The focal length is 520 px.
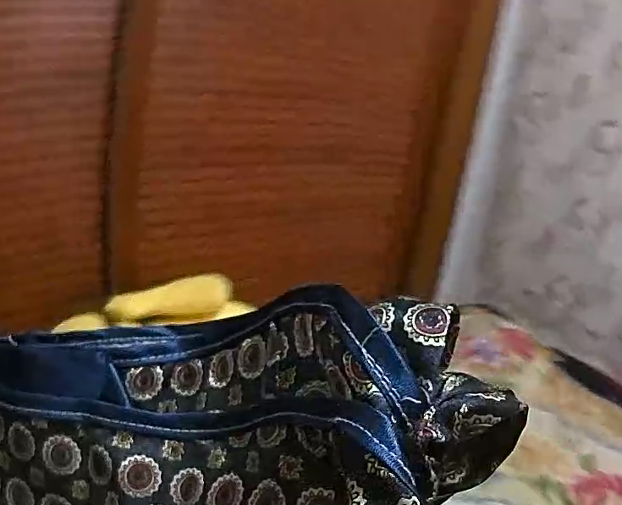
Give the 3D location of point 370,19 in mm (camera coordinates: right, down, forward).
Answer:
(103, -471, 968)

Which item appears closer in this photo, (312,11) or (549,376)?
(312,11)

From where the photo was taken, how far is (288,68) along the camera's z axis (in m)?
0.906

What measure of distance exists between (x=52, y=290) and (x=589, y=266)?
1.748 m

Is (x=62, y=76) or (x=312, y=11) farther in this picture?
(x=312, y=11)

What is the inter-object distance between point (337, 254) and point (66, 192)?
0.596 metres

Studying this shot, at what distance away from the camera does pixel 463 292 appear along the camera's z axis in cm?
223.4

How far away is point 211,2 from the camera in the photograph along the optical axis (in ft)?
2.528

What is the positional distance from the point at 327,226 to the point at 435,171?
327mm

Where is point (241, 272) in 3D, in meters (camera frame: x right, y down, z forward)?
(-0.133, 0.037, 0.996)

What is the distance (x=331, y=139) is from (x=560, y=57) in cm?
129.3

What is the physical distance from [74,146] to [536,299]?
1.771 metres

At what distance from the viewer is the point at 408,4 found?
1006mm

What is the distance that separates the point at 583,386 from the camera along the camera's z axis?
1110 mm

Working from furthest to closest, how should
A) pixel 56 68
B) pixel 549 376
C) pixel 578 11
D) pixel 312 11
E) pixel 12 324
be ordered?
1. pixel 578 11
2. pixel 549 376
3. pixel 312 11
4. pixel 12 324
5. pixel 56 68

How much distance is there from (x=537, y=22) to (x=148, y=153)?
5.631 ft

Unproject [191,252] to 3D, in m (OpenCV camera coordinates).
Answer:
(-0.212, -0.005, 0.915)

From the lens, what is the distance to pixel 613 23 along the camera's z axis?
1.573m

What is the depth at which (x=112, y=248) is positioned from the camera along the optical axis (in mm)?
827

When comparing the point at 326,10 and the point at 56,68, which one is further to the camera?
the point at 326,10

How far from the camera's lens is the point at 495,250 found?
6.862ft

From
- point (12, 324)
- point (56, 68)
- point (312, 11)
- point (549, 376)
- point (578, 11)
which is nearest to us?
point (56, 68)

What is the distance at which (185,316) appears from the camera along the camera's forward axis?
781mm
